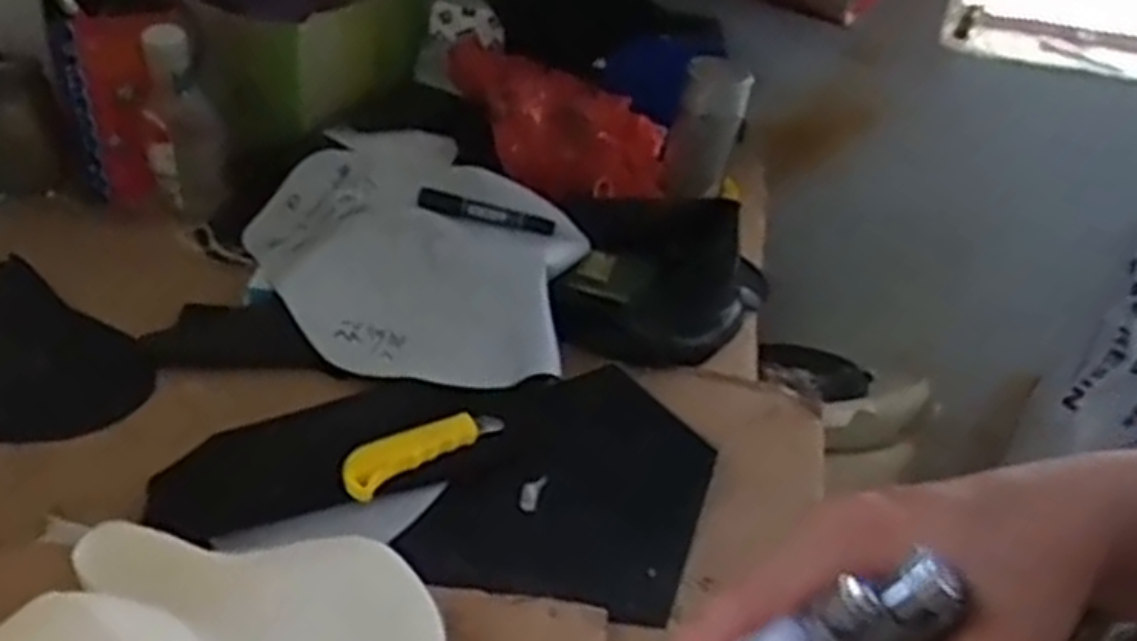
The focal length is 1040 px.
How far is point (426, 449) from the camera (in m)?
0.800
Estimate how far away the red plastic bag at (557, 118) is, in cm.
111.9
